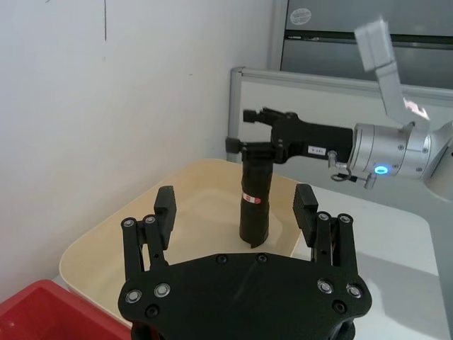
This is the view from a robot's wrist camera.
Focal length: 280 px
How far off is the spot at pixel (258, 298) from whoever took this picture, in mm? 103 millimeters
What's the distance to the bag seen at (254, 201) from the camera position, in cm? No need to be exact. 42 centimeters
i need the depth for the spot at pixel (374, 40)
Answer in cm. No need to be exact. 25 centimeters
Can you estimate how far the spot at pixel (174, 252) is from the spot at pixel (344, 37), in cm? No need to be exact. 74 centimeters
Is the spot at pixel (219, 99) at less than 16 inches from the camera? No
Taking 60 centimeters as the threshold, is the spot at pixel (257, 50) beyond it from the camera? Yes
